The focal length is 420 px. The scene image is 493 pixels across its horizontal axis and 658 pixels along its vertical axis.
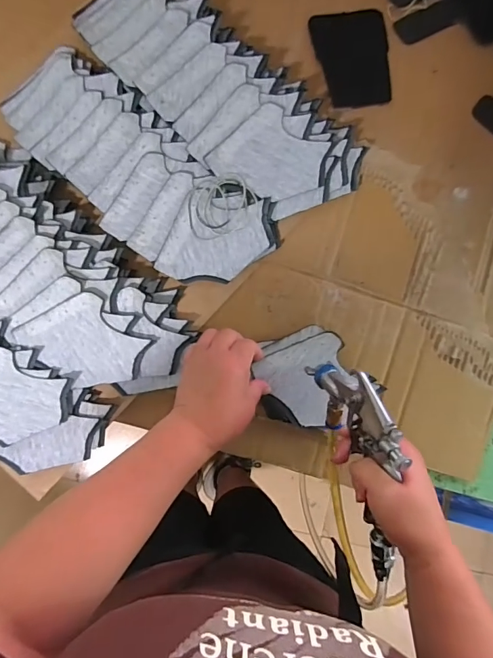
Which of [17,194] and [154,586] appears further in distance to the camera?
[17,194]

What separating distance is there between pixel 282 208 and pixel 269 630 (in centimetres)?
40.7

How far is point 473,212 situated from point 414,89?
0.177 m

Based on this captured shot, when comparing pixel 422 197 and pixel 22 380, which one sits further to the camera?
pixel 422 197

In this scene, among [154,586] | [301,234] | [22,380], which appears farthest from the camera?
[301,234]

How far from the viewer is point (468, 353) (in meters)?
0.526

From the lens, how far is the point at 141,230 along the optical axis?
1.572 ft

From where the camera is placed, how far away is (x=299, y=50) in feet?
1.743

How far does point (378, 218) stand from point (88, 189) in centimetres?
34.9

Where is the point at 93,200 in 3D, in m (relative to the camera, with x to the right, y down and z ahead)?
(-0.173, -0.146, 0.473)

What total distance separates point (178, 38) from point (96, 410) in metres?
0.433

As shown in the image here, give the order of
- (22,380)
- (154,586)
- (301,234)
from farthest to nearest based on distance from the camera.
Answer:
(301,234)
(22,380)
(154,586)

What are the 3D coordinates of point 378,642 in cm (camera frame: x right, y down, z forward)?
(8.2, 19.4, 26.4)

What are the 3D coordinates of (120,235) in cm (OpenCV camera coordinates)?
(-14.4, -10.7, 47.7)

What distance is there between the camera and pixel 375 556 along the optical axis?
0.418m

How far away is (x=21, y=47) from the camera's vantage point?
0.507 m

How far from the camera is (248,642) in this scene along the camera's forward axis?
9.49 inches

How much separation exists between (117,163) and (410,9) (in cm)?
42.8

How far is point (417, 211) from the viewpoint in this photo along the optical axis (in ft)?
1.739

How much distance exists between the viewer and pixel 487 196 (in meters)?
0.538

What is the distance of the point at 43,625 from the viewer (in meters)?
0.286

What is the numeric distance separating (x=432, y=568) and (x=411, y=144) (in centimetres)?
47.3
